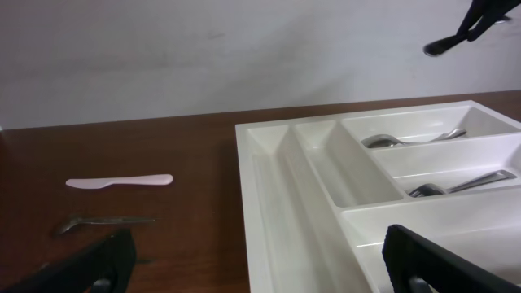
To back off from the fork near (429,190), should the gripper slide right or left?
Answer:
Left.
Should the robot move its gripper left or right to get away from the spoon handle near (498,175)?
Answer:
Left.
